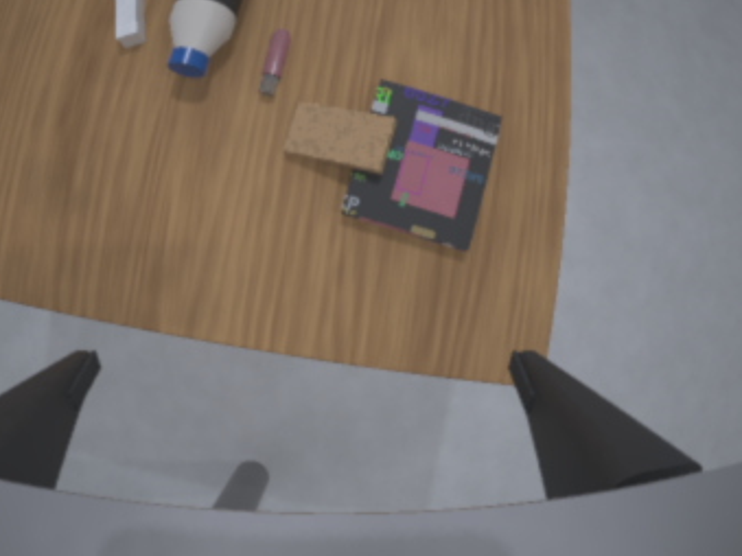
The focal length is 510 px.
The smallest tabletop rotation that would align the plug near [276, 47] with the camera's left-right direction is 79°.
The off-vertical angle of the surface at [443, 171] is 90°.
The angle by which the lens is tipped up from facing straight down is 3°.
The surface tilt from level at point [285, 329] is 0°.
